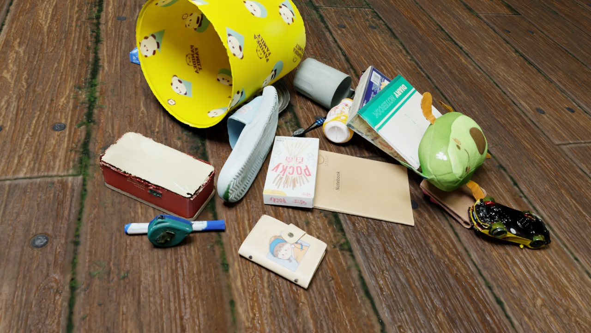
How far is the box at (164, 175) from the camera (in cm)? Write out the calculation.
Edges: (100, 154), (209, 199)
True size ~ 18.8 cm
Size in the image = sqrt((209 - 100)**2 + (199 - 154)**2) = 118 px
Focal length ~ 420 px
Distance = focal length * true size / size in the image = 420 * 18.8 / 118 = 66.9 cm
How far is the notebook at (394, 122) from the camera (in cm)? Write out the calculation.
Edges: (365, 104), (419, 167)
True size ~ 16.3 cm
Size in the image = sqrt((419 - 365)**2 + (167 - 104)**2) = 83 px
Distance = focal length * true size / size in the image = 420 * 16.3 / 83 = 82.5 cm
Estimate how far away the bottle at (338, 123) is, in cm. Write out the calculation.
Edges: (342, 99), (342, 143)
True size ~ 9.0 cm
Size in the image = 143 - 99 = 44 px
Distance = focal length * true size / size in the image = 420 * 9.0 / 44 = 85.9 cm
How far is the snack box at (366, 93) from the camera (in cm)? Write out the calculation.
Edges: (371, 65), (396, 159)
True size ~ 19.8 cm
Size in the image = sqrt((396 - 371)**2 + (159 - 65)**2) = 97 px
Distance = focal length * true size / size in the image = 420 * 19.8 / 97 = 85.7 cm
